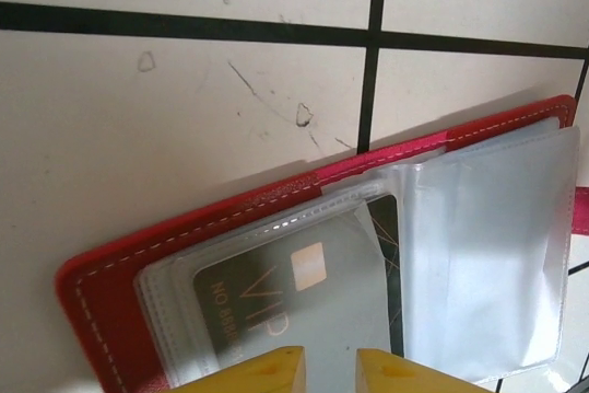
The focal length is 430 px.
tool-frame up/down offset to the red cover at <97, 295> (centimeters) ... up: 2.0
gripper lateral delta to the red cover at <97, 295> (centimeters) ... left: 4.6
